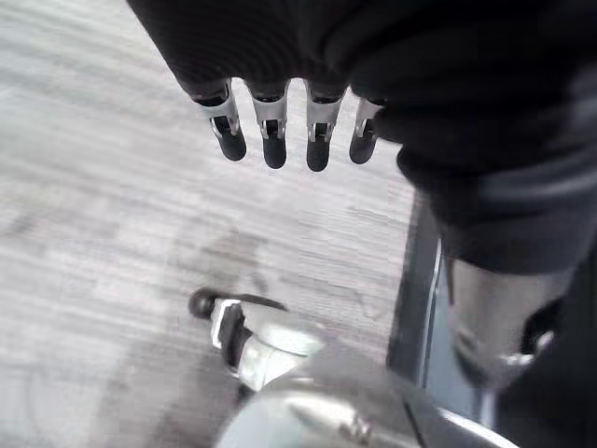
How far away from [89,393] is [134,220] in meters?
0.309

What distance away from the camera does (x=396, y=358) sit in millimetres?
576

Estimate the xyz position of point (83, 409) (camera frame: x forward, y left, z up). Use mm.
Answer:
(476, 380, -301)

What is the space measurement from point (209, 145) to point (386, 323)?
544 mm

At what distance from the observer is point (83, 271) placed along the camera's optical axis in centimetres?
51.8

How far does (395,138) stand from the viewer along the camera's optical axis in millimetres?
71

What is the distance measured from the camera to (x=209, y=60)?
0.260 ft

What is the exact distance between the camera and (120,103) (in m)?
0.598

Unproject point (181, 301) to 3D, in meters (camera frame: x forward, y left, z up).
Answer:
(0.540, 0.240, -0.132)

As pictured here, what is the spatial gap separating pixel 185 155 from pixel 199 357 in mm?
408

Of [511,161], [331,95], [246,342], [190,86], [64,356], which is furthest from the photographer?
[64,356]

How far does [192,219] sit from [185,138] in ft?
0.595

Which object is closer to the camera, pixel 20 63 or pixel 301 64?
pixel 301 64

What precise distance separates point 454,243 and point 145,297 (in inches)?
22.73

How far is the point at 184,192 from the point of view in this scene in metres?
0.584

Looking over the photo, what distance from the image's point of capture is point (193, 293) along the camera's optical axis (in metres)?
0.548

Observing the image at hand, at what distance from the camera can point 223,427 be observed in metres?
0.513

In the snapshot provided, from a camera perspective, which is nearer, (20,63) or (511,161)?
(511,161)

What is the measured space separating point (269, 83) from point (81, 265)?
59.7 centimetres

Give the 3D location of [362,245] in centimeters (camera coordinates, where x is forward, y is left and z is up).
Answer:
(63.5, -12.4, -2.9)

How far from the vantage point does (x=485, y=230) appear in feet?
0.247

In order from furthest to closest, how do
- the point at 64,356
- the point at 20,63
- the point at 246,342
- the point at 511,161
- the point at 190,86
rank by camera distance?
1. the point at 20,63
2. the point at 64,356
3. the point at 246,342
4. the point at 190,86
5. the point at 511,161
